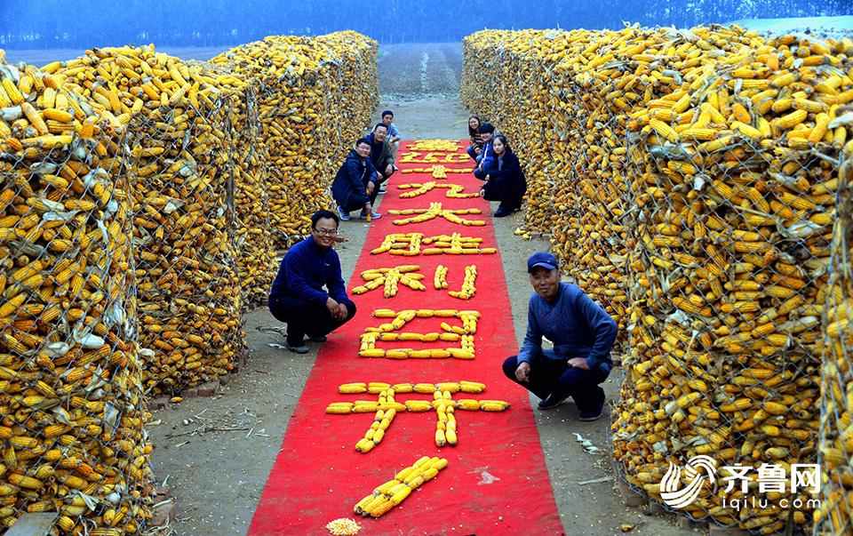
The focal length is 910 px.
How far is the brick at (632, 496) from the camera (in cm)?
678.5
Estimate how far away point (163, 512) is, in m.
6.730
